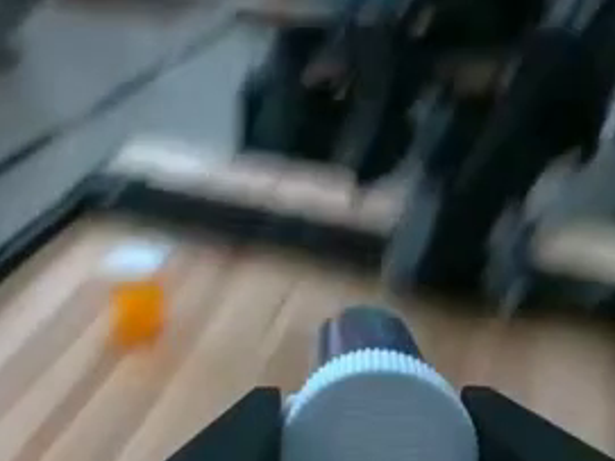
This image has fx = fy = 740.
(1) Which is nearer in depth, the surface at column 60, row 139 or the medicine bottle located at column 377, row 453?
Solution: The medicine bottle located at column 377, row 453.
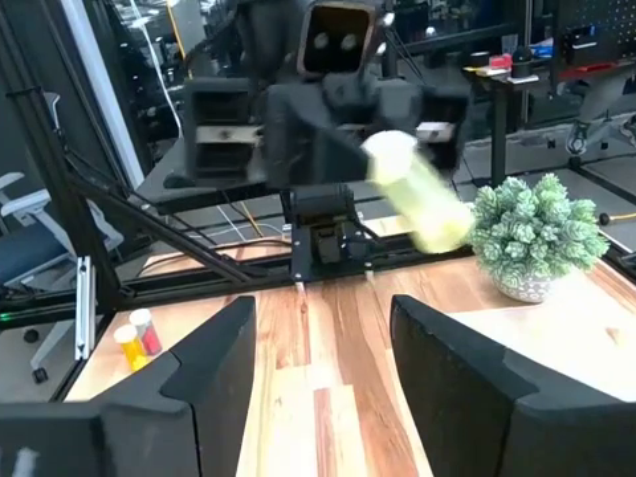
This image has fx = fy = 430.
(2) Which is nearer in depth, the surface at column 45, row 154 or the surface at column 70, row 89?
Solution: The surface at column 45, row 154.
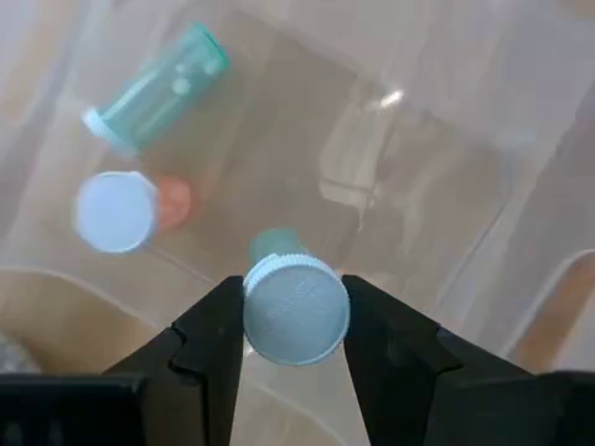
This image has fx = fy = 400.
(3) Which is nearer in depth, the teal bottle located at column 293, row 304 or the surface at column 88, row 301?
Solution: The teal bottle located at column 293, row 304.
